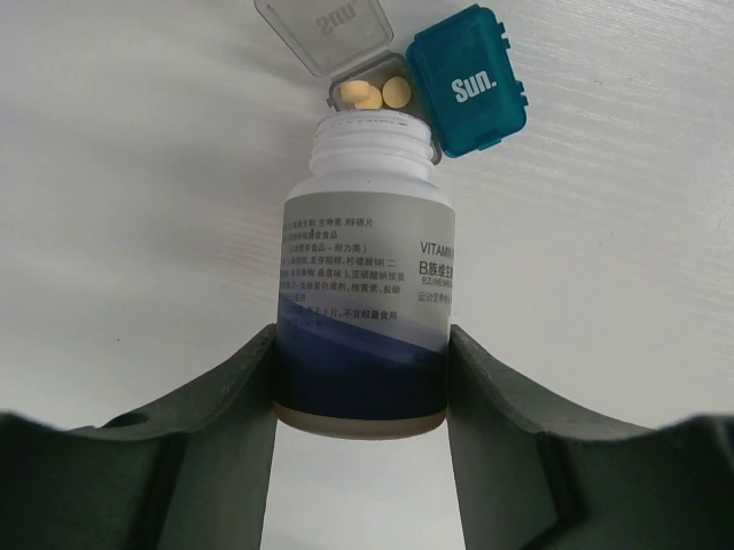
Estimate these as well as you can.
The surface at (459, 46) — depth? 13.5 centimetres.
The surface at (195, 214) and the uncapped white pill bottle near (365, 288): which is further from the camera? The surface at (195, 214).
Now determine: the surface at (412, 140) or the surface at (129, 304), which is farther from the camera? The surface at (129, 304).
